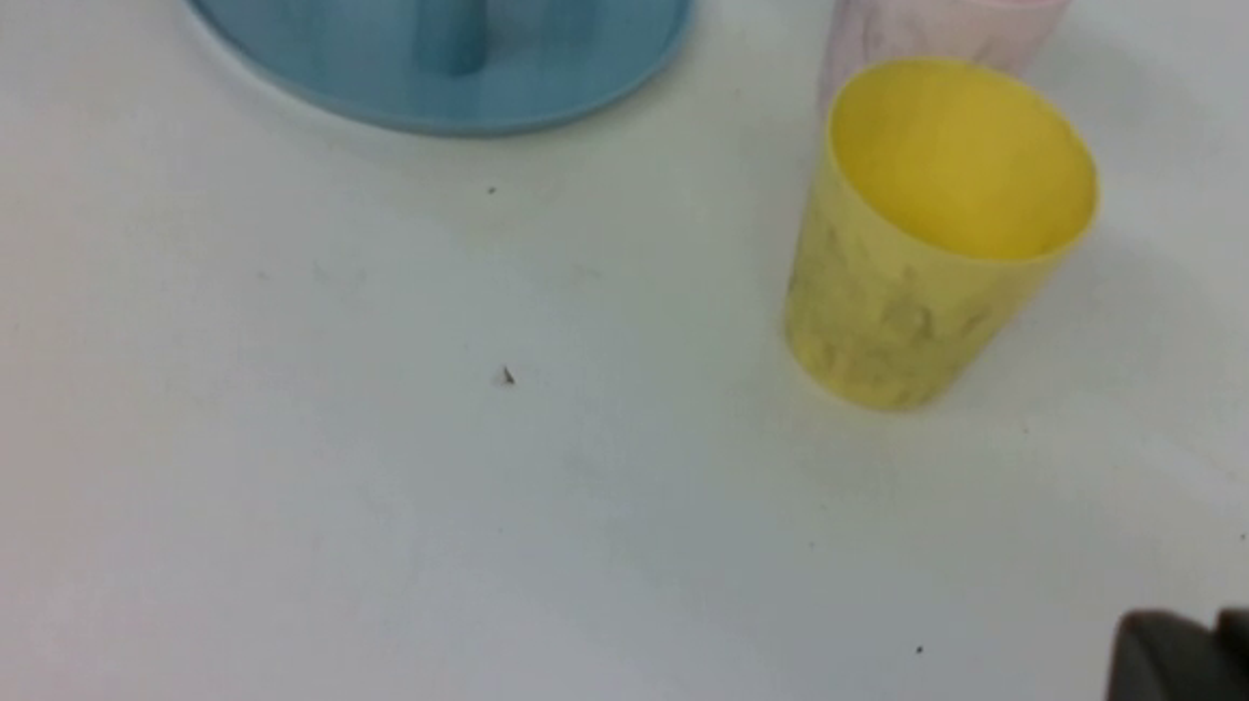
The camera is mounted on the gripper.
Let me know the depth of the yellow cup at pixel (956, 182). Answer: 39.7 centimetres
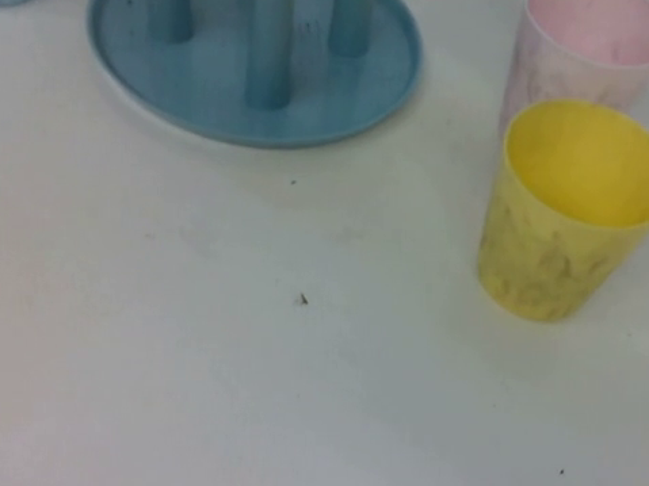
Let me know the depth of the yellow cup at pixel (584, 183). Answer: 39.8 centimetres
